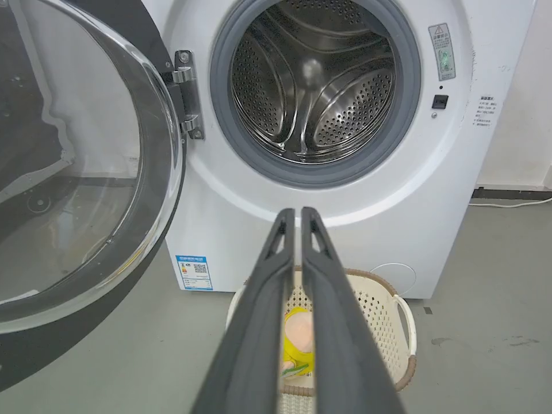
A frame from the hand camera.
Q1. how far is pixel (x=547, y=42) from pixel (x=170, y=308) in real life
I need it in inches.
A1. 52.5 inches

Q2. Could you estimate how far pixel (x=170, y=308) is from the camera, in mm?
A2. 704 millimetres

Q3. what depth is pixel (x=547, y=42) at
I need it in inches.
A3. 29.2 inches

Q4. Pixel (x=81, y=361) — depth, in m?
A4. 0.605 metres

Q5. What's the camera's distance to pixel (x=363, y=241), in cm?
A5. 56.4 centimetres

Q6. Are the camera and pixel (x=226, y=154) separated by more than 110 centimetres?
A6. No

